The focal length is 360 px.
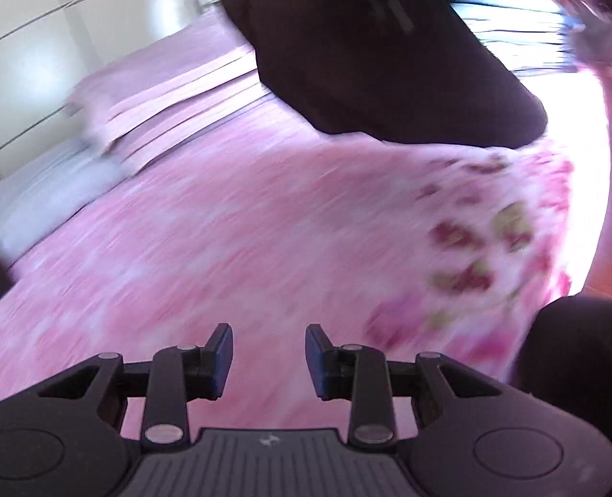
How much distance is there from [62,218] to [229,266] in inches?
22.17

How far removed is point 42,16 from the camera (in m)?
1.333

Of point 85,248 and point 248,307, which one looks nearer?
point 248,307

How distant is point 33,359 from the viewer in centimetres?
34.1

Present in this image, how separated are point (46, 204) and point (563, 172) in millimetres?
979

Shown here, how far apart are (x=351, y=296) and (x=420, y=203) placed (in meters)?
0.156

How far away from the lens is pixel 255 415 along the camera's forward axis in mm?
245

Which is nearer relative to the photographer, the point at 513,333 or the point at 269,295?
the point at 513,333

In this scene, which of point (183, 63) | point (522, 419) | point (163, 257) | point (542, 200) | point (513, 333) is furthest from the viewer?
point (183, 63)

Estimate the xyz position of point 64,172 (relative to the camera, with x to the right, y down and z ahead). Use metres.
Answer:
(-0.569, -0.185, 0.691)

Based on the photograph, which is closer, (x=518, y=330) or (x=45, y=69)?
(x=518, y=330)

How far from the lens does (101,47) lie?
65.77 inches

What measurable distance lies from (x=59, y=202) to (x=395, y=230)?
2.415 ft

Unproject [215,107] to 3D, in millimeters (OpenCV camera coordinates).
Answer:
(-233, -374, 868)

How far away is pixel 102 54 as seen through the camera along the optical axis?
1.692 metres

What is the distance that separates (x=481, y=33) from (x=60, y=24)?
2193mm

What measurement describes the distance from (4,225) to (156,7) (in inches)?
76.82

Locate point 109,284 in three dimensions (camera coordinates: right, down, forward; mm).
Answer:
(-270, 50, 438)

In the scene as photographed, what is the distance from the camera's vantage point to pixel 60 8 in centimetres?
138.6

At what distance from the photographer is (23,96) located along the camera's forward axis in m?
1.457

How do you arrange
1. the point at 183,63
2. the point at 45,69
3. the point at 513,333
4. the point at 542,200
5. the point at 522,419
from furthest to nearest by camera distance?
the point at 45,69 → the point at 183,63 → the point at 542,200 → the point at 513,333 → the point at 522,419

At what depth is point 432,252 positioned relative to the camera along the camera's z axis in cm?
33.5

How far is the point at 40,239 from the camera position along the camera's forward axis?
0.657m
